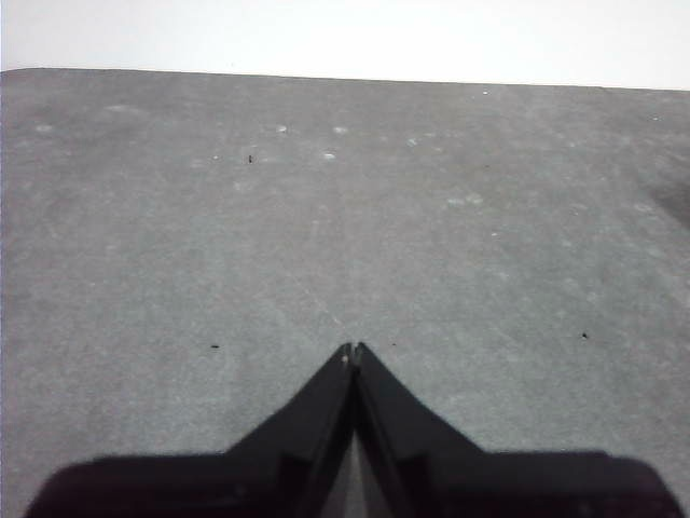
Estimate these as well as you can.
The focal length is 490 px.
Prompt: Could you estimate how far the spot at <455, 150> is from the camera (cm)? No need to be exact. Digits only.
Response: 52

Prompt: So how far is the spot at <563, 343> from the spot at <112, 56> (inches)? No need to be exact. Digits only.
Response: 26

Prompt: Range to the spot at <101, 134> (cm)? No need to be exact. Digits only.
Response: 49

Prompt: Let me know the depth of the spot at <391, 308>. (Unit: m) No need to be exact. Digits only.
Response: 0.31

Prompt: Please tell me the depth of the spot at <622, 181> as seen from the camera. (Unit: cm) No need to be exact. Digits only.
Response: 49

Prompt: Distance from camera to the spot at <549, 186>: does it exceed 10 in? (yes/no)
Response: yes

